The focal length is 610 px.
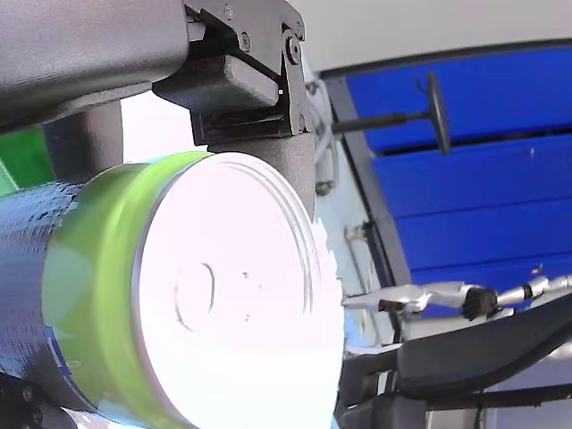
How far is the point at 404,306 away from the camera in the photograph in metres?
2.322

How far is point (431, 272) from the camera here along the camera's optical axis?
342.2 cm

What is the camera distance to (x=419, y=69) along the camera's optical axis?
242.2cm

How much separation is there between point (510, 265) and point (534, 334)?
231.1cm

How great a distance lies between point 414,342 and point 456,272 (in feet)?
7.548

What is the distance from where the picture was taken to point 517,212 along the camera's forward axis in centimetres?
287.0

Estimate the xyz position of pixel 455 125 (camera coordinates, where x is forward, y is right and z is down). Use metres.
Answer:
(2.600, 0.973, -0.554)

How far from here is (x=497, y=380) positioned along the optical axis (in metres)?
1.049

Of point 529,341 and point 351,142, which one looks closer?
point 529,341

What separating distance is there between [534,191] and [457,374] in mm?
2018

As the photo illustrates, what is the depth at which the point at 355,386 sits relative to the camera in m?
1.359

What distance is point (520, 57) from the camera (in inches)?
87.13

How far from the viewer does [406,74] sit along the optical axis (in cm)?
245.8

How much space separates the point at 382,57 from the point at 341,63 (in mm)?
189

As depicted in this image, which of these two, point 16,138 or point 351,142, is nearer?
point 16,138

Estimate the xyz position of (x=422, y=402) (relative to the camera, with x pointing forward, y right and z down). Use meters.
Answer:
(1.303, 0.409, 0.372)

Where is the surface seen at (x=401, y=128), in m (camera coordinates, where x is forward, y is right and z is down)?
(2.714, 0.731, -0.548)

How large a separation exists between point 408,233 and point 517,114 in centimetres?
103.1

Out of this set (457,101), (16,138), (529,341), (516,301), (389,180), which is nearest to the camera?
(16,138)

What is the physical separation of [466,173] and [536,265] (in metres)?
0.846

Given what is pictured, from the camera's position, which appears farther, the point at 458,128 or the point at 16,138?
the point at 458,128

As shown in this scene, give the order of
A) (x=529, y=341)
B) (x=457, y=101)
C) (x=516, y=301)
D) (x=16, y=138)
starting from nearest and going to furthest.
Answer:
(x=16, y=138) → (x=529, y=341) → (x=516, y=301) → (x=457, y=101)

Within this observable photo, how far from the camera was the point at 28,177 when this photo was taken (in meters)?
0.294
